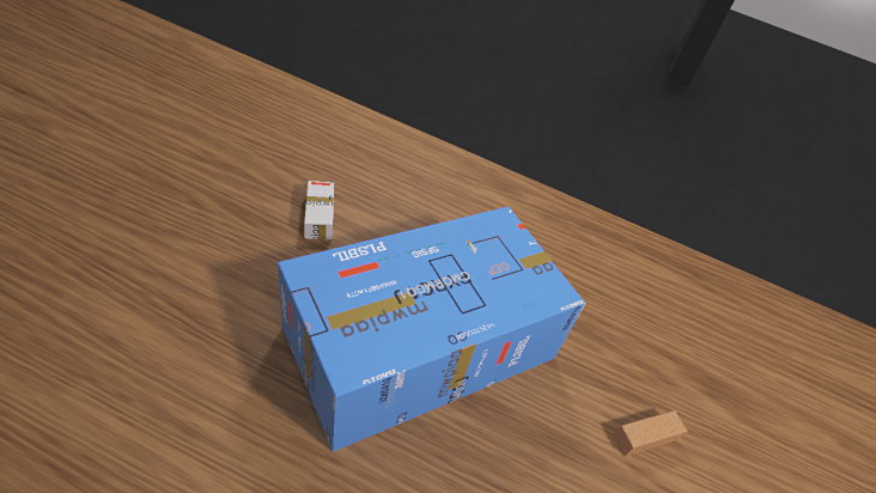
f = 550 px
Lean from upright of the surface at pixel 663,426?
roughly 90 degrees
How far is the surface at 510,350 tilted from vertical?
roughly 0 degrees
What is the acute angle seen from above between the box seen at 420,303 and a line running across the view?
roughly 27 degrees
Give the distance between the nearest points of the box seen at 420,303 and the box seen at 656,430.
roughly 87 millimetres
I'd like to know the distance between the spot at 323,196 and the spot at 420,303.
roughly 215 millimetres
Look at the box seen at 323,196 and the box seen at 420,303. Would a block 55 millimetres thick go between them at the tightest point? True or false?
true
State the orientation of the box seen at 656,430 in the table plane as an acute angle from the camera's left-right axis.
roughly 17 degrees
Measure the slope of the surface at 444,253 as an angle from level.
roughly 0 degrees
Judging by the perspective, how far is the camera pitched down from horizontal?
roughly 45 degrees
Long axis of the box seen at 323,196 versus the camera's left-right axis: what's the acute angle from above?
roughly 84 degrees
